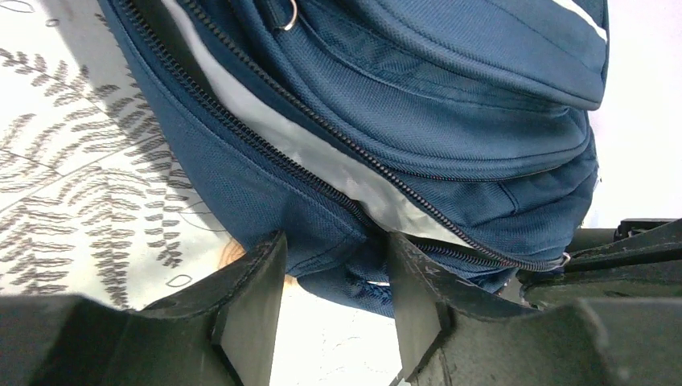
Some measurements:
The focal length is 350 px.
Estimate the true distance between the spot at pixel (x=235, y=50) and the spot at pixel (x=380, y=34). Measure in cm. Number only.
5.0
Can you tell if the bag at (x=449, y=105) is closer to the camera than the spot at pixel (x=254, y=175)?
no
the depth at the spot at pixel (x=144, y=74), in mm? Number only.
113
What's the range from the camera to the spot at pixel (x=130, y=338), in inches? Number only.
1.6
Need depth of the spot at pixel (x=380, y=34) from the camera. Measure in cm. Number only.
12.1
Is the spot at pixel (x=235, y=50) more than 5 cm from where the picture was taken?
yes
